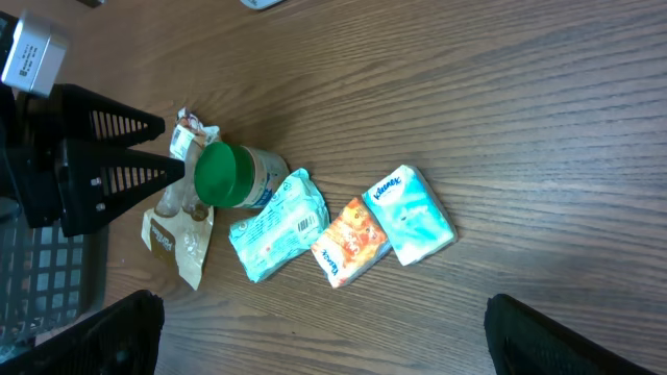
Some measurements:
From where this photo was taken, how far away is pixel (x=632, y=53)? Measure in inches. Format: JSON
Answer:
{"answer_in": 9.2}
I want the depth gap: how far behind pixel (x=606, y=340) is pixel (x=129, y=134)? Measure in inches. Format: JSON
Answer:
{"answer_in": 3.3}
Give me the depth of pixel (x=79, y=305). Measure in inches. Format: JSON
Answer:
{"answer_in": 23.2}
how much behind pixel (x=150, y=345) is pixel (x=552, y=277)
Measure in inches. Format: JSON
Answer:
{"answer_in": 6.1}
